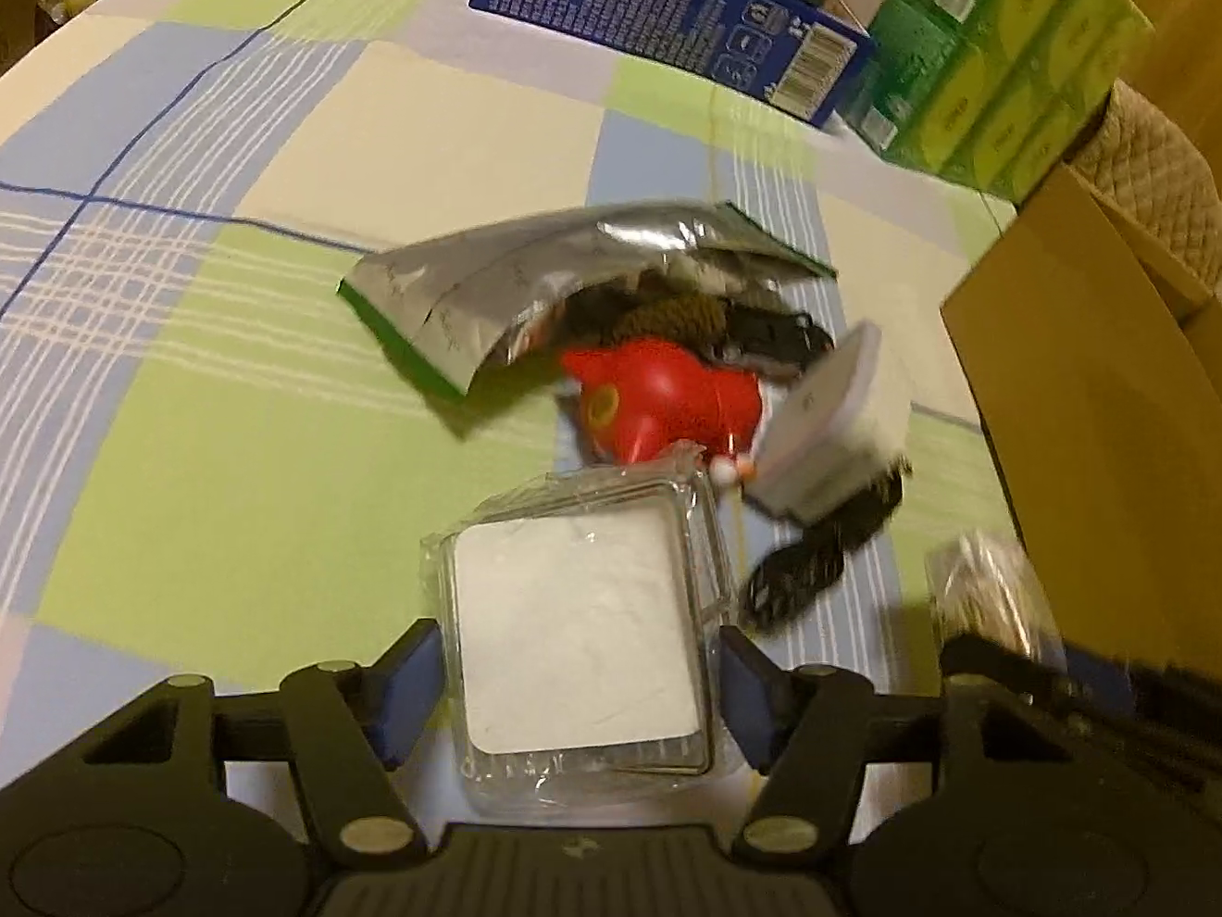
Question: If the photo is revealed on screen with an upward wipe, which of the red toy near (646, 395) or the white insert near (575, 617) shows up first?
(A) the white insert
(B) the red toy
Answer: A

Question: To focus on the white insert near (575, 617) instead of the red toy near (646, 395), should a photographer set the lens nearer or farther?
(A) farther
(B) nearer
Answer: B

